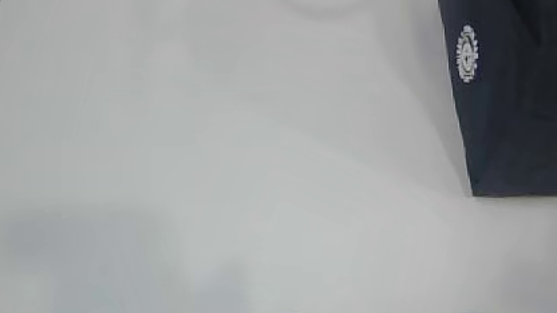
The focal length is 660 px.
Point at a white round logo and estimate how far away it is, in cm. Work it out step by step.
Position in the image: (467, 44)
Edge pixels: (467, 24), (467, 82)
Apparent size = 82 - 24 = 58 px
Real size ≈ 3.8 cm
Distance from the camera = focal length * real size / apparent size = 660 * 3.8 / 58 = 43.2 cm
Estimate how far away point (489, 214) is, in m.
0.45
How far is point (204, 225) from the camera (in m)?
0.45
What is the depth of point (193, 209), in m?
0.46
